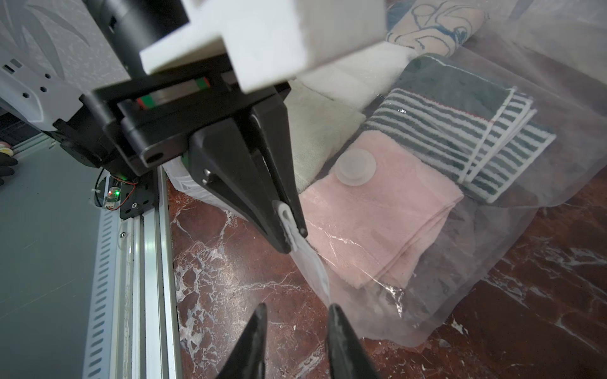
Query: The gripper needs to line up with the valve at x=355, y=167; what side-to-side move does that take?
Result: right 0.077 m
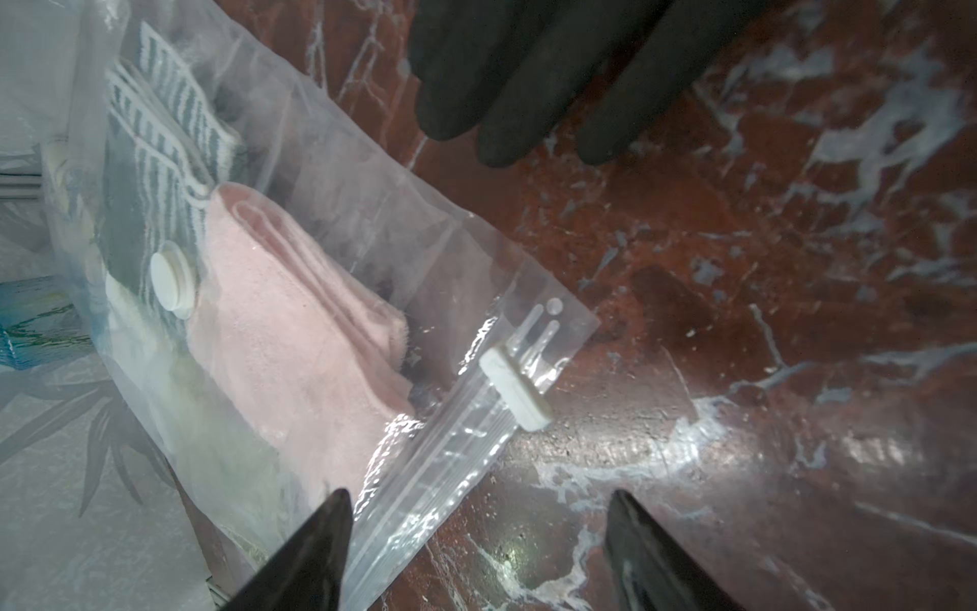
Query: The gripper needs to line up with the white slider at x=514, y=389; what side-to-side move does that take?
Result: right 0.012 m
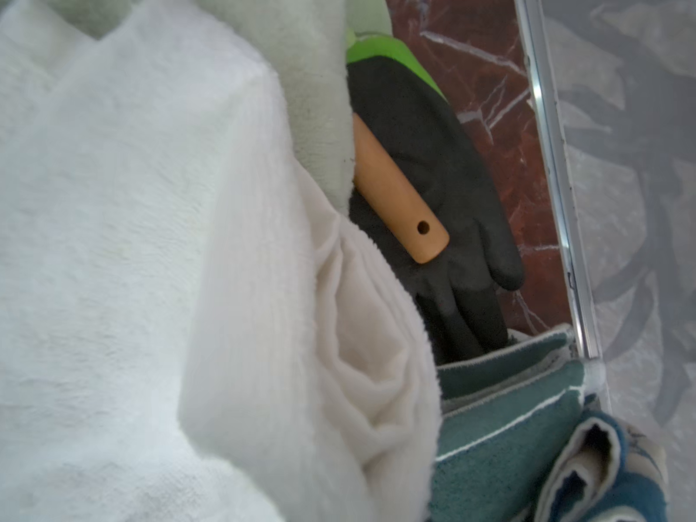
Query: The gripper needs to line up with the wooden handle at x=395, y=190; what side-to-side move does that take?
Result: right 0.017 m
